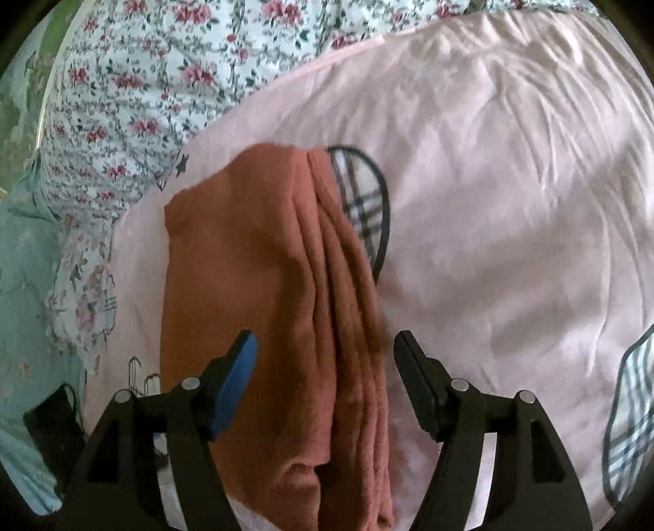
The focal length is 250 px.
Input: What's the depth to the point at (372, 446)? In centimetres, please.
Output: 10 centimetres.
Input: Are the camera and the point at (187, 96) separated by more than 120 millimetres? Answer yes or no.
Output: Yes.
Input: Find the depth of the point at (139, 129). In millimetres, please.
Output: 291 millimetres.
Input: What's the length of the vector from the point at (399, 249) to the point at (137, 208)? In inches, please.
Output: 22 inches.
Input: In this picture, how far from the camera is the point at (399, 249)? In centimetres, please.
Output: 15 centimetres.
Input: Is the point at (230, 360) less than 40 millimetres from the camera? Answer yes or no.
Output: No.
